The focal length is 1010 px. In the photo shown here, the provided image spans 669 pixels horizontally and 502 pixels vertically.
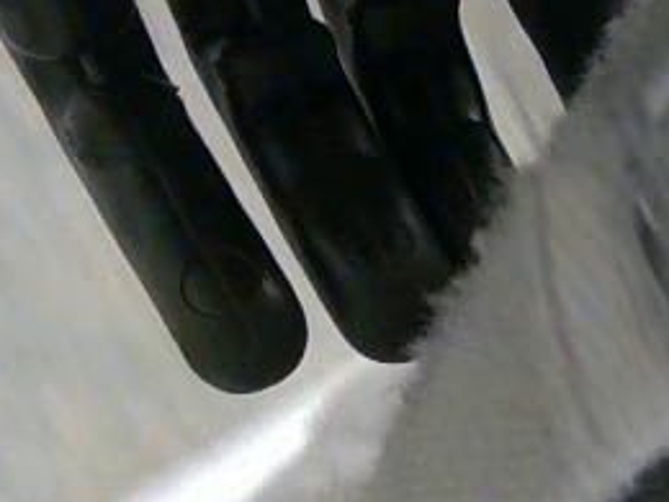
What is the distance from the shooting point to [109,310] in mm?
557

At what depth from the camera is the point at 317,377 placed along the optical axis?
1.927 ft

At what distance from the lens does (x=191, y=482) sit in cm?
55.1

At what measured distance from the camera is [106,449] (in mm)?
557

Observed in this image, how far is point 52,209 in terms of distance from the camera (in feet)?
1.80

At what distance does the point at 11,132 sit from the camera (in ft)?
1.78

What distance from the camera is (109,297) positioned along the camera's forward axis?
0.56 metres

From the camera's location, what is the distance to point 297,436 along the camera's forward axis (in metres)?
0.54
